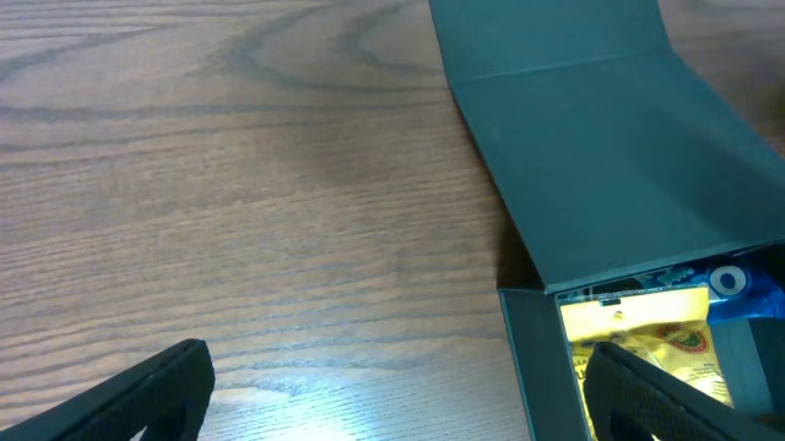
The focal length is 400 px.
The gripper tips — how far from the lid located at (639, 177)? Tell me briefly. 23.9 centimetres away.
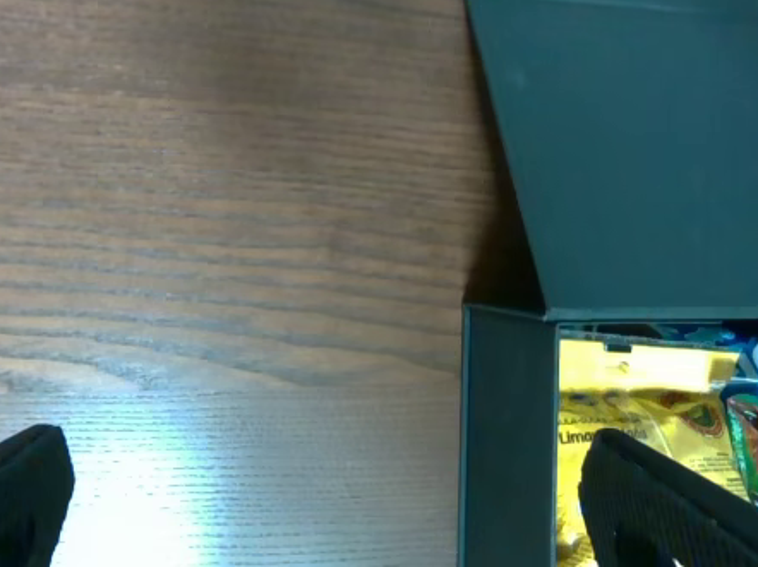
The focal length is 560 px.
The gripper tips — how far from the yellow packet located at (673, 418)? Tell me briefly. 21.9 centimetres away.
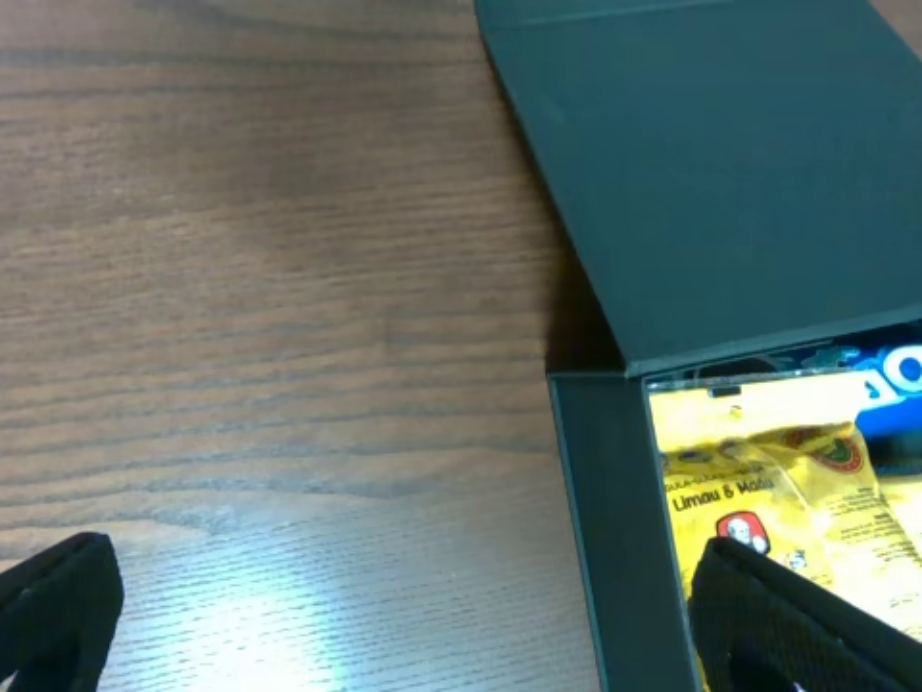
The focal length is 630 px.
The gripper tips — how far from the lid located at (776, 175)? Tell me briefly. 24.3 centimetres away.
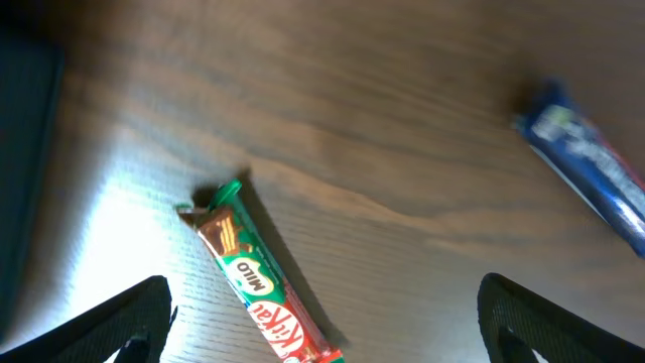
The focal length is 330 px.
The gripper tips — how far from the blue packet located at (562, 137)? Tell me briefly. 18.3 centimetres away.
